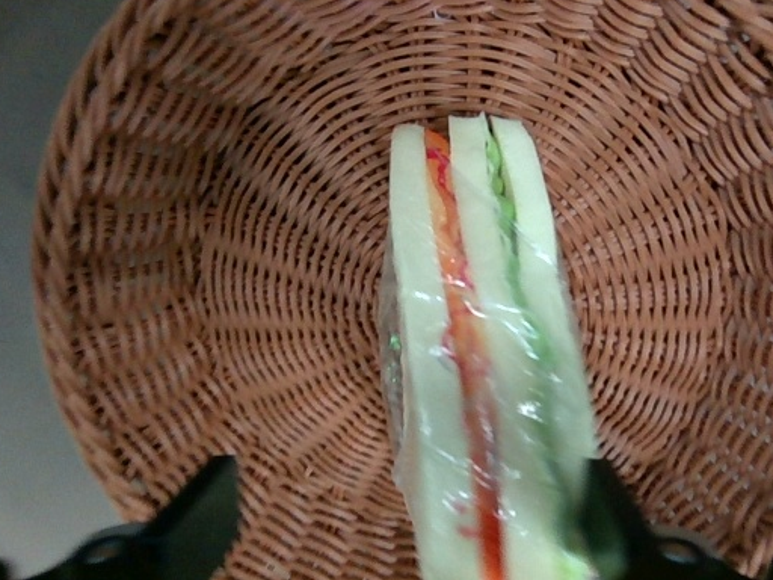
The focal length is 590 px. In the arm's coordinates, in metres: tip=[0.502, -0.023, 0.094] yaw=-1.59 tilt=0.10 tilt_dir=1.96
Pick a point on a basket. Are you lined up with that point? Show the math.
Basket: at (175, 281)
Going straight down, the gripper lands at: (421, 462)
Gap right in the picture: about -0.114 m
Gap up in the picture: about 0.034 m
Picture right, in the arm's axes = (cos(yaw), sin(yaw)) = (cos(-1.59), sin(-1.59)) = (-0.019, -1.000)
Picture up, in the arm's axes = (-sin(yaw), cos(yaw)) = (1.000, -0.019)
Move = gap right * picture right + gap up * picture up = -0.114 * (-0.019, -1.000) + 0.034 * (1.000, -0.019) = (0.036, 0.113) m
Goal = tip + move = (0.502, -0.023) + (0.036, 0.113) = (0.538, 0.090) m
Length of the move = sqrt(0.036^2 + 0.113^2) = 0.119 m
Lined up (within 0.02 m)? 0.119 >= 0.02, so no
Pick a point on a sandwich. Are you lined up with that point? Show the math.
Sandwich: at (482, 404)
Going straight down, the gripper lands at: (421, 462)
Gap right in the picture: about 0.018 m
Gap up in the picture: about 0.020 m
Picture right, in the arm's axes = (cos(yaw), sin(yaw)) = (cos(-1.59), sin(-1.59)) = (-0.019, -1.000)
Picture up, in the arm's axes = (-sin(yaw), cos(yaw)) = (1.000, -0.019)
Move = gap right * picture right + gap up * picture up = 0.018 * (-0.019, -1.000) + 0.020 * (1.000, -0.019) = (0.020, -0.018) m
Goal = tip + move = (0.502, -0.023) + (0.020, -0.018) = (0.522, -0.041) m
Length of the move = sqrt(0.020^2 + (-0.018)^2) = 0.027 m
Lined up (within 0.02 m)? 0.027 >= 0.02, so no
